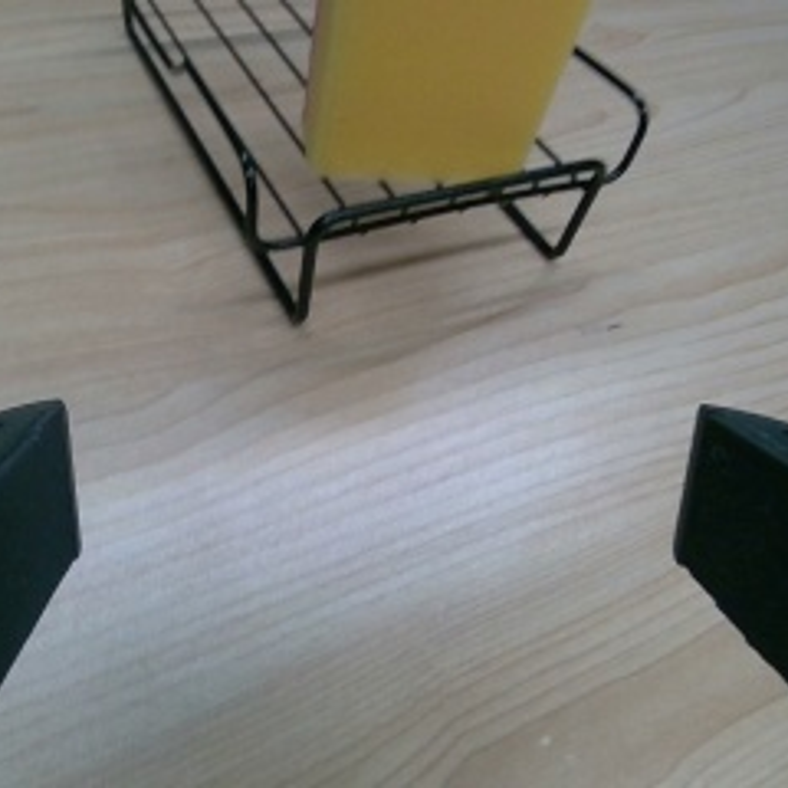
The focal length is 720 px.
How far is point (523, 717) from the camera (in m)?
0.17
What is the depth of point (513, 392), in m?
0.23
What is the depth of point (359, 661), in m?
0.17
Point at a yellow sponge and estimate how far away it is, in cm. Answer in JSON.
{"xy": [435, 70], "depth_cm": 19.7}
